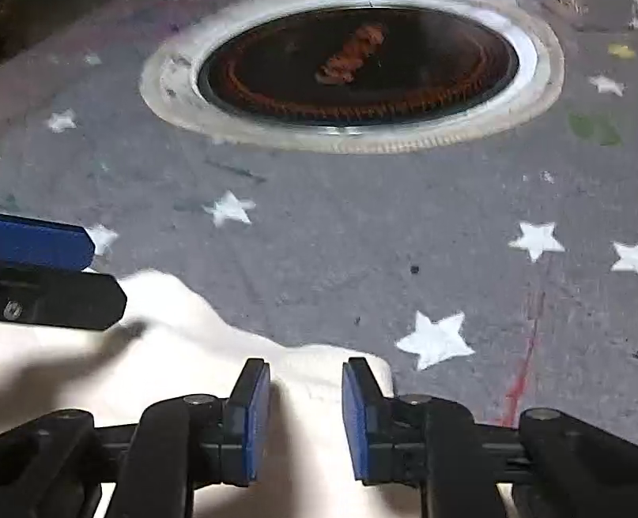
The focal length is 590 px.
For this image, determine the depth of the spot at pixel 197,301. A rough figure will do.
about 0.22 metres
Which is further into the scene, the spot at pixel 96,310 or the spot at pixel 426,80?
the spot at pixel 426,80
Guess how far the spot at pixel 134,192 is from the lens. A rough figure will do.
about 0.30 metres
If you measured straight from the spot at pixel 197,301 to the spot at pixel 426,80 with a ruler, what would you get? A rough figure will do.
about 0.24 metres
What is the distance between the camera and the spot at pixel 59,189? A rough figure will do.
about 0.31 metres
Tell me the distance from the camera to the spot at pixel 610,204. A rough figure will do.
about 0.26 metres
